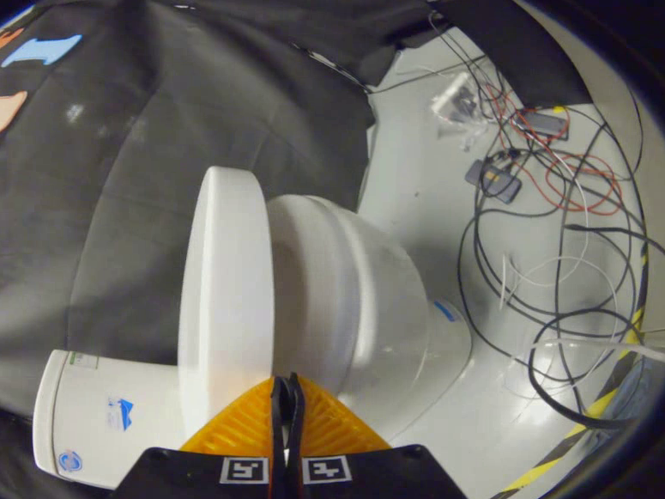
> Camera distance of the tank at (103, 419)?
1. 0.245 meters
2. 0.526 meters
1.
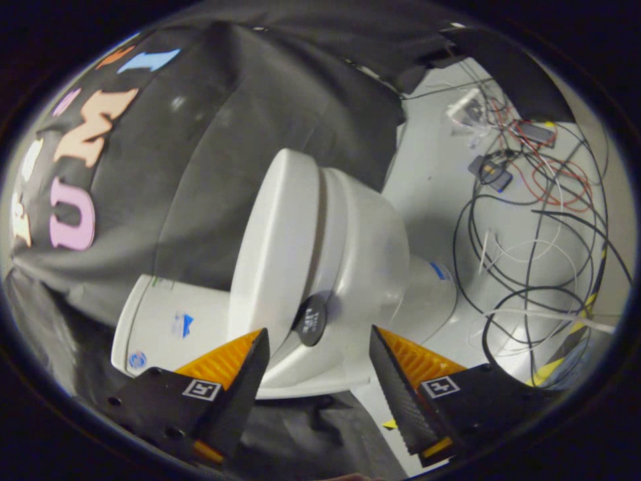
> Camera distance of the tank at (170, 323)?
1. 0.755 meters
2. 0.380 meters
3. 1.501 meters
2.
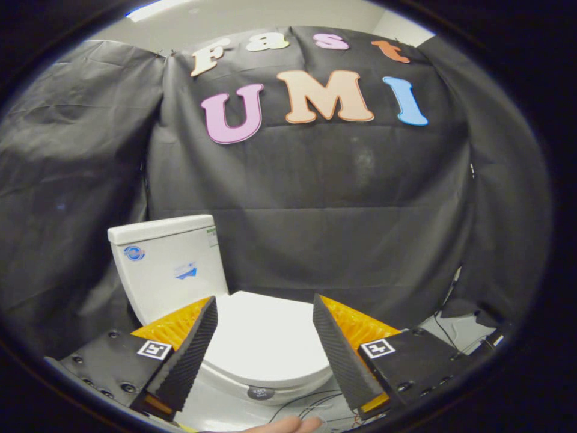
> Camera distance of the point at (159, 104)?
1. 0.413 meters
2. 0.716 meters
2.
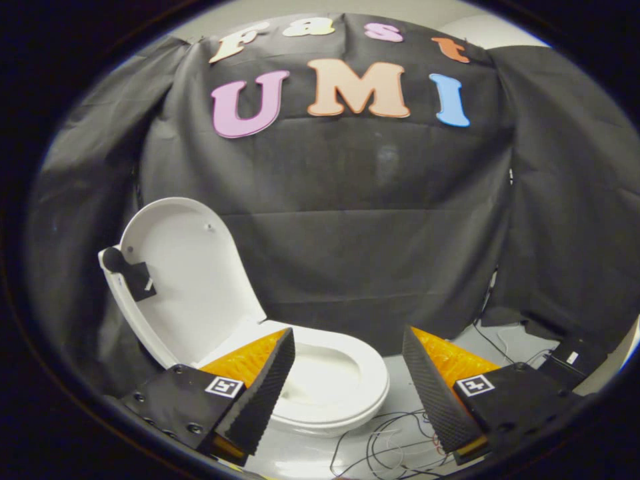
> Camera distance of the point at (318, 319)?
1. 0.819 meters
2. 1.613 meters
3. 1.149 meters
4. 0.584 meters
1.
